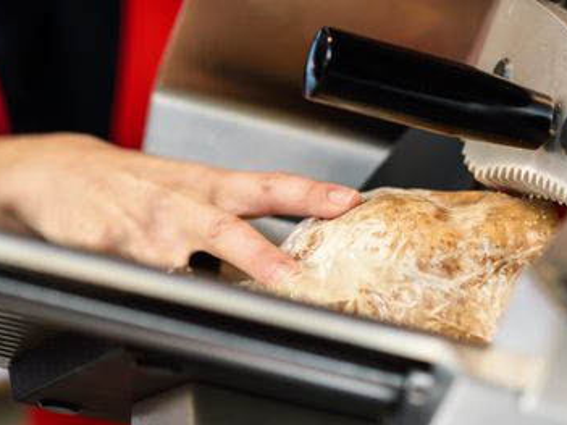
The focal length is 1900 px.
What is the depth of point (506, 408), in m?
0.734
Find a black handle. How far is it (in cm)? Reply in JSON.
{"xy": [425, 92], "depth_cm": 88.4}
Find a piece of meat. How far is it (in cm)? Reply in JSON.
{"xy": [420, 257], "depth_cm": 92.0}
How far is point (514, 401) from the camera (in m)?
0.733
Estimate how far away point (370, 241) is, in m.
0.925
